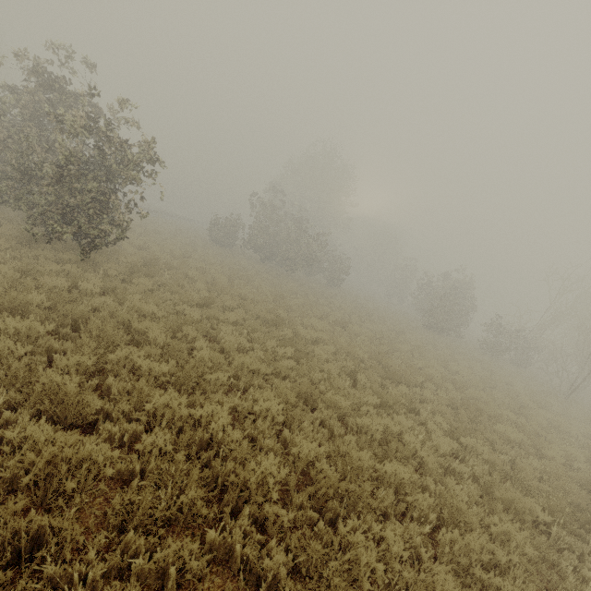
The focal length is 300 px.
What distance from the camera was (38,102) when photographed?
1113 centimetres

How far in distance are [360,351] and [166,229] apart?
22198mm

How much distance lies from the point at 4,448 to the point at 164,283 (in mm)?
9044

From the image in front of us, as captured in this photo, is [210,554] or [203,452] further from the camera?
[203,452]

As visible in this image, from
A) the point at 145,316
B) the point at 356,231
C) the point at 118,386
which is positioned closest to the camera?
the point at 118,386

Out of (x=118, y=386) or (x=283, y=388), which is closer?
(x=118, y=386)

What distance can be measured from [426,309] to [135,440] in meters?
33.0

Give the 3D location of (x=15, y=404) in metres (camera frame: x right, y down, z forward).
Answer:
(-3.96, 1.53, 4.17)

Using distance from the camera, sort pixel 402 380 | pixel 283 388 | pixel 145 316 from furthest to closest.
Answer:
pixel 402 380
pixel 145 316
pixel 283 388

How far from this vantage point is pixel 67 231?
9102 millimetres

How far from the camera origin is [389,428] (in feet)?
22.3

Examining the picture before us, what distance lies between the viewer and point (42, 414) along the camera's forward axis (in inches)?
162

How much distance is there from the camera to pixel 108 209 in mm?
10398

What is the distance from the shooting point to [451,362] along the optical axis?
17.0m

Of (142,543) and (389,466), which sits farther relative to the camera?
(389,466)

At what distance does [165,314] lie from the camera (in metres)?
8.82

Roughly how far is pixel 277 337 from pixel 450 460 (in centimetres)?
604

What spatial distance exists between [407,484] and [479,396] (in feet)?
28.9

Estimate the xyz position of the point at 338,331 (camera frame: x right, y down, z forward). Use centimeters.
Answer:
(212, 180, 1461)

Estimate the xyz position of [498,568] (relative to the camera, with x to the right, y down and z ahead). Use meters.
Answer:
(3.10, 4.18, 4.52)

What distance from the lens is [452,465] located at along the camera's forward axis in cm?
673

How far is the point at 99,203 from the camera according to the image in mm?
10586
